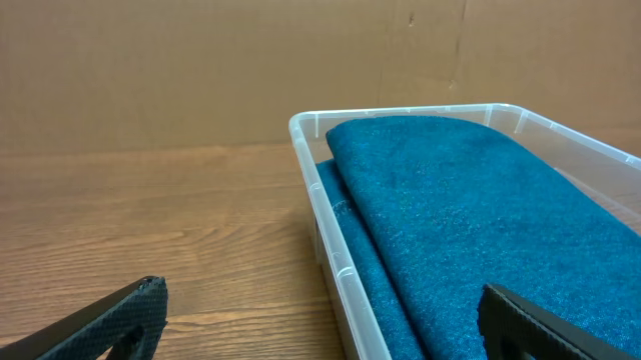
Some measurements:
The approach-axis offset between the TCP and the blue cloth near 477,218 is 11 centimeters.
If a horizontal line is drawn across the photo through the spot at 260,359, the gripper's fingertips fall above it.
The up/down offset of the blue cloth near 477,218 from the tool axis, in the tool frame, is 4 centimeters down.
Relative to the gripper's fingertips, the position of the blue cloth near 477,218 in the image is higher.
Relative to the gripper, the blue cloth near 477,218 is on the right.
